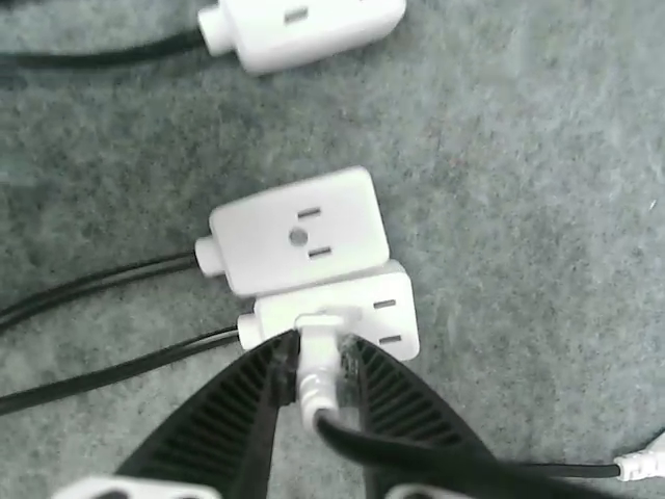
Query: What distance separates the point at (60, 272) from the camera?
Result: 139 millimeters
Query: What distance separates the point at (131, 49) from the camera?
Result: 128 millimeters
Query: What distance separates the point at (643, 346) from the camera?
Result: 187 millimeters
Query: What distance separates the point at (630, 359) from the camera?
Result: 187 millimeters
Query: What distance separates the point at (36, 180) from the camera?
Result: 132 millimeters
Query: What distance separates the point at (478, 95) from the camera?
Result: 150 millimeters
